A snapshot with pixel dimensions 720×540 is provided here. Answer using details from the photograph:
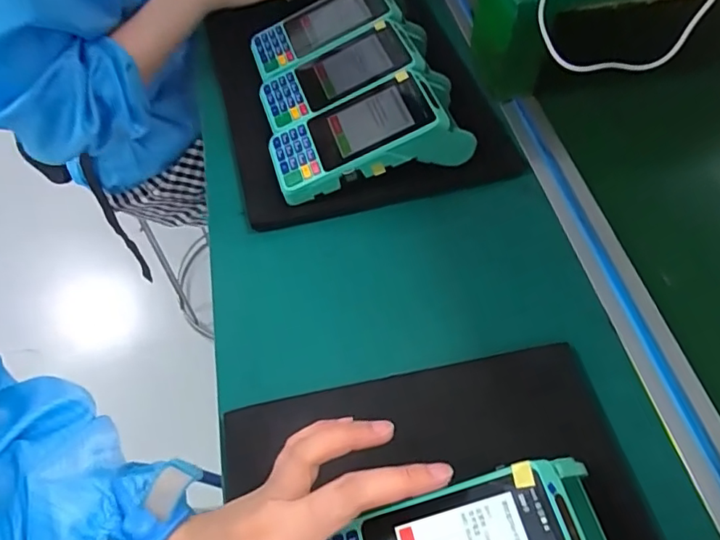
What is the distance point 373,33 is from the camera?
1.629 feet

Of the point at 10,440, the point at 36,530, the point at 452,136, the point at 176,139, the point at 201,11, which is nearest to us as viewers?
the point at 36,530

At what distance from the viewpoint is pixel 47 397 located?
343 mm

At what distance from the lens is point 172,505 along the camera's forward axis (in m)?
0.284

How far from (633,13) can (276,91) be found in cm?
32.7

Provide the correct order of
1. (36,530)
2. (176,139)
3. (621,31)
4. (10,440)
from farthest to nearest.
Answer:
1. (176,139)
2. (621,31)
3. (10,440)
4. (36,530)

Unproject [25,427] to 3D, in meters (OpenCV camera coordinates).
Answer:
(-0.202, 0.095, 0.325)

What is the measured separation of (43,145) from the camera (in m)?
0.535

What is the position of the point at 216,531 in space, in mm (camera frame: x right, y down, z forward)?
(-71, 130, 268)

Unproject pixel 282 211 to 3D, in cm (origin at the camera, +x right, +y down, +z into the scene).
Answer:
(-6.6, -5.0, 46.0)

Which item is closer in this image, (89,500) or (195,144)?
(89,500)

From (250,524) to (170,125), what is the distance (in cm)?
54.3

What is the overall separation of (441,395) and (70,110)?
43.4 cm

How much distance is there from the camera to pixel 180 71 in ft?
2.059

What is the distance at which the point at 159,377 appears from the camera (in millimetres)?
2376

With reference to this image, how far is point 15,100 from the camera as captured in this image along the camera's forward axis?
19.04 inches

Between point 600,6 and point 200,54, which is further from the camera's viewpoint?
point 200,54

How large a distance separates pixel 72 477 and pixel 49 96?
0.355 m

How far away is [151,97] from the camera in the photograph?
640 mm

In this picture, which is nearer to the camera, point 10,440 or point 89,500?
point 89,500

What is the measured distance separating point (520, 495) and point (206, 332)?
3.544 feet

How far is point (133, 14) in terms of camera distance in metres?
0.543

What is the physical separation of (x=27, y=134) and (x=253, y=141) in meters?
0.268
